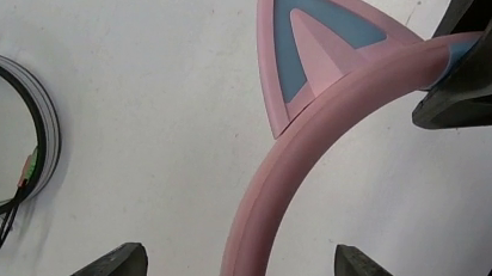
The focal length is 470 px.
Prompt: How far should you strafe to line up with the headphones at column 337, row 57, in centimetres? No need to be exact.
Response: 3 centimetres right to line up with the headphones at column 337, row 57.

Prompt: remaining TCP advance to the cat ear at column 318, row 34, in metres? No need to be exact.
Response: The cat ear at column 318, row 34: 0.05 metres.

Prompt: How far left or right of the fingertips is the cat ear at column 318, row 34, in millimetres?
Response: Should be 24 millimetres right.

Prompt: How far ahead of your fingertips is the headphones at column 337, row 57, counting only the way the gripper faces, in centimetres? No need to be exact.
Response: About 4 centimetres along the axis.

